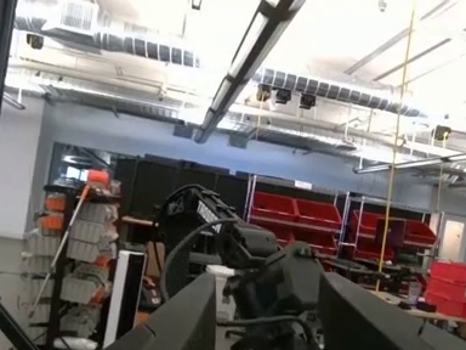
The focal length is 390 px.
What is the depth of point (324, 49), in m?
3.720
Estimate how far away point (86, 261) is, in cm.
256.2
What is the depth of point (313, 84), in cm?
391.5
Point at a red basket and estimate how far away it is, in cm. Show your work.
Location: (319, 214)
Endpoints: (298, 209), (340, 218)
Span in pixels = √((340 − 298)² + (218 − 209)²) = 43 px
True span ≈ 47.3 cm
Depth = focal length × true span ÷ span in pixels = 390 × 47.3 ÷ 43 = 429.0 cm
